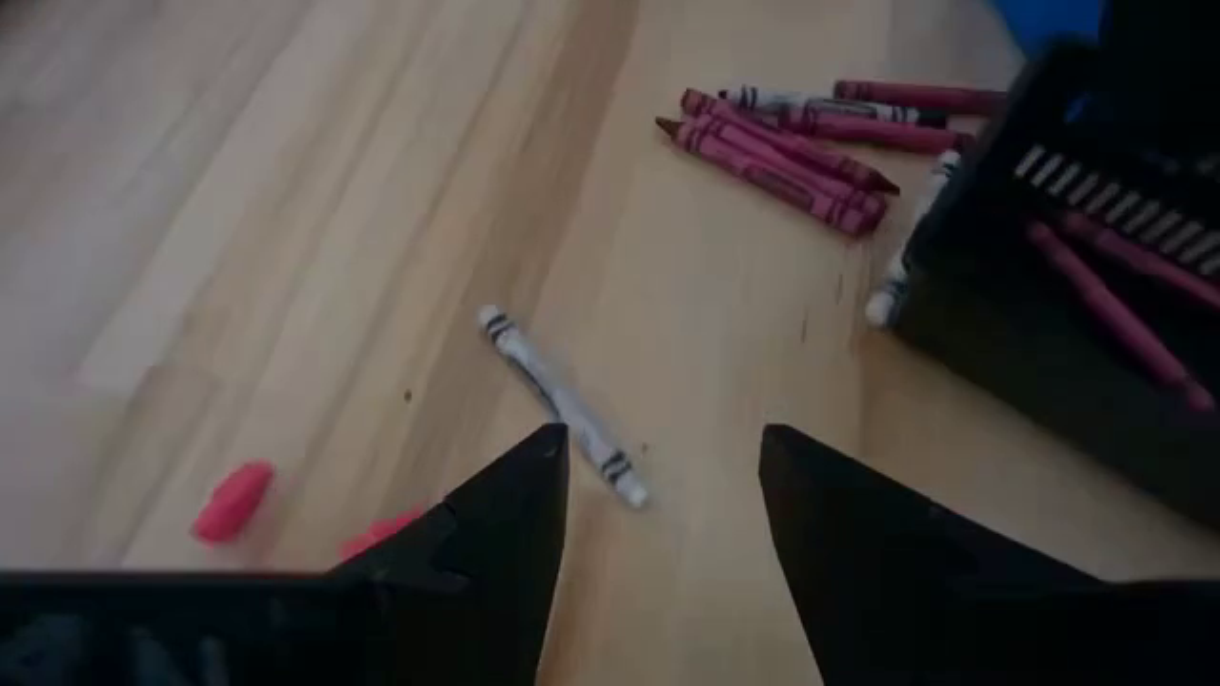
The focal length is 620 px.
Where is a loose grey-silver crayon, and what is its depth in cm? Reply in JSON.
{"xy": [563, 404], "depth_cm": 19.9}
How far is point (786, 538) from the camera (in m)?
0.094
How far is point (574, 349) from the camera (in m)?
0.209
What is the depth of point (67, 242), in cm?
22.0
